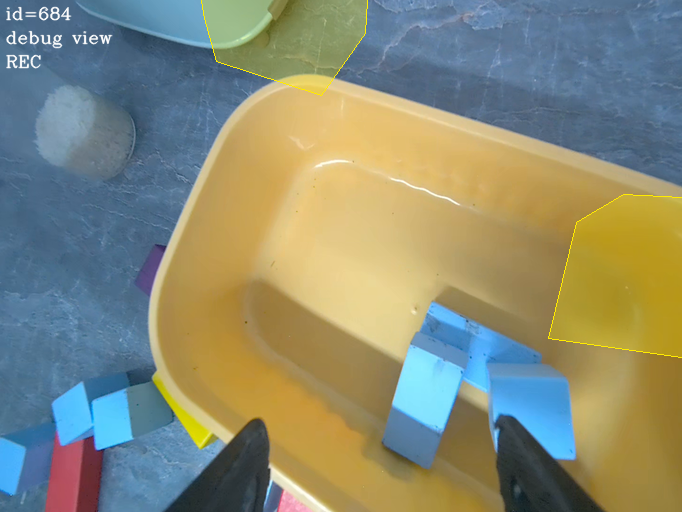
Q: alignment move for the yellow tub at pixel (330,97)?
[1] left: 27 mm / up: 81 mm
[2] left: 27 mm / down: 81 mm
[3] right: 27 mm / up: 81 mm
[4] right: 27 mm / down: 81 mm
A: 1
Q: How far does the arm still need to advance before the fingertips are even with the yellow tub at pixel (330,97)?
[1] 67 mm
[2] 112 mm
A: 2
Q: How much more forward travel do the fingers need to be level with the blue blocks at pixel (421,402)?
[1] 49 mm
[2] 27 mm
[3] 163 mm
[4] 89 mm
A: 1
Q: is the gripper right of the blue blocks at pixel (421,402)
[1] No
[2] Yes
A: 1
